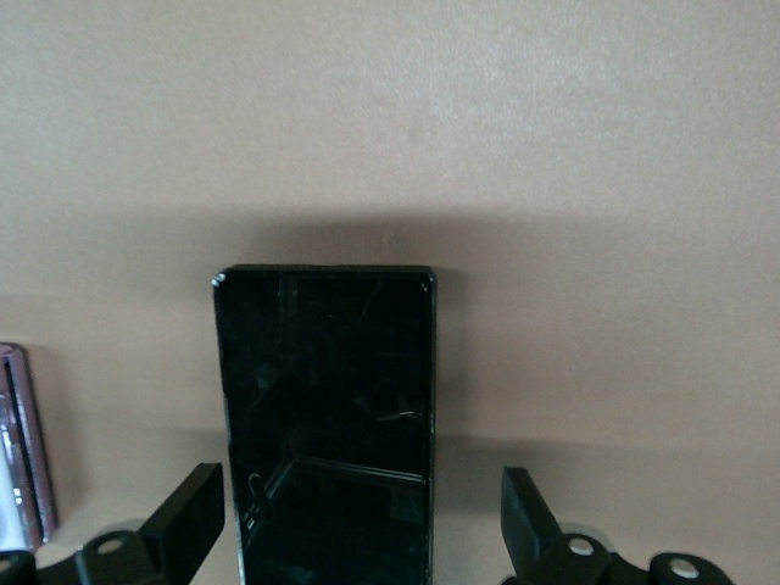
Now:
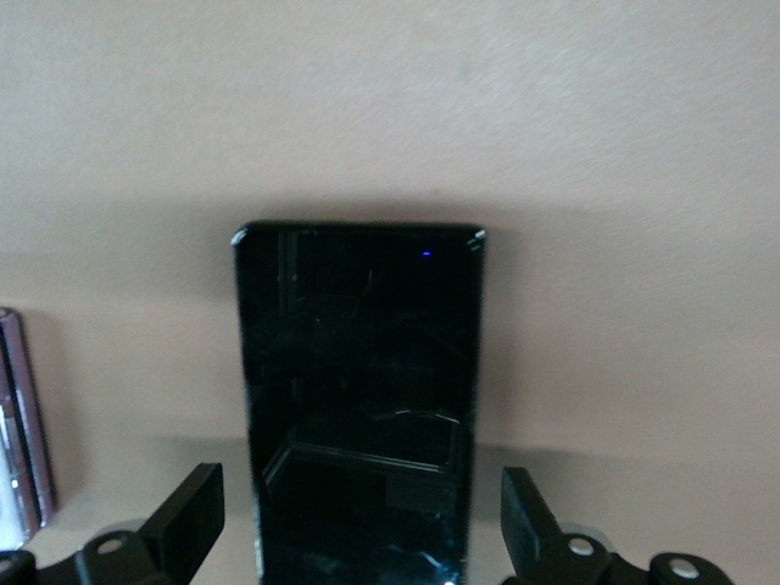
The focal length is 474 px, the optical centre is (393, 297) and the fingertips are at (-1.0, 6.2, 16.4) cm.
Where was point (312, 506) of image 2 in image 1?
[290, 519]
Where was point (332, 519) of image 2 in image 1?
[308, 531]
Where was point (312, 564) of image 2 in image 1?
[289, 576]
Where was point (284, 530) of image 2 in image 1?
[264, 544]
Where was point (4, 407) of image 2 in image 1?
[9, 431]
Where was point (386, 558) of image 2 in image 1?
[358, 568]
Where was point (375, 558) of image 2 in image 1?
[349, 566]
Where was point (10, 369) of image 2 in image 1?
[15, 397]
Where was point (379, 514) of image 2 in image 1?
[352, 525]
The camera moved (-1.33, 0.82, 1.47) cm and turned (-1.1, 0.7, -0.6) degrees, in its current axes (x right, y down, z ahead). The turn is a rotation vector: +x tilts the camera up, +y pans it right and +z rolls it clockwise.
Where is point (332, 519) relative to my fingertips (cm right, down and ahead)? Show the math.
Match in image 1: (308, 531)
Lens distortion: small
With the camera's turn undone = (308, 531) rotated by (1.1, -0.7, 0.6) degrees = (300, 519)
Disparity in x = 300 - 332 = -32 px
Pixels from centre = 300 - 393 = -93 px
Depth = (focal length * move right - pixels from centre * move ahead) / disparity = (474 * (-1.33) - (-93) * 1.47) / (-32) = (-630.42 - (-136.71)) / (-32) = -493.71 / (-32) = 15.4 cm
Right of the camera = (x - centre x) * depth / focal length = (332 - 393) * 15.4 / 474 = -2.0 cm
Down from the camera = (y - centre y) * depth / focal length = (519 - 297) * 15.4 / 474 = 7.2 cm
From the fingertips = (right, down, depth) - fingertips = (-2.0, 7.2, 15.4) - (-1.0, 6.2, 16.4) = (-1.0, 1.0, -1.0) cm
Between the fingers? yes
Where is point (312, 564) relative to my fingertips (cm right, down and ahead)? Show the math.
Match in image 1: (289, 576)
Lens distortion: small
With the camera's turn undone = (289, 576) rotated by (1.1, -0.7, 0.6) degrees = (281, 564)
Disparity in x = 281 - 312 = -31 px
Pixels from centre = 281 - 393 = -112 px
Depth = (focal length * move right - pixels from centre * move ahead) / disparity = (474 * (-1.33) - (-112) * 1.47) / (-31) = (-630.42 - (-164.64)) / (-31) = -465.78 / (-31) = 15.0 cm
Right of the camera = (x - centre x) * depth / focal length = (312 - 393) * 15.0 / 474 = -2.6 cm
Down from the camera = (y - centre y) * depth / focal length = (564 - 297) * 15.0 / 474 = 8.4 cm
From the fingertips = (right, down, depth) - fingertips = (-2.6, 8.4, 15.0) - (-1.0, 6.2, 16.4) = (-1.6, 2.2, -1.4) cm
Between the fingers? no
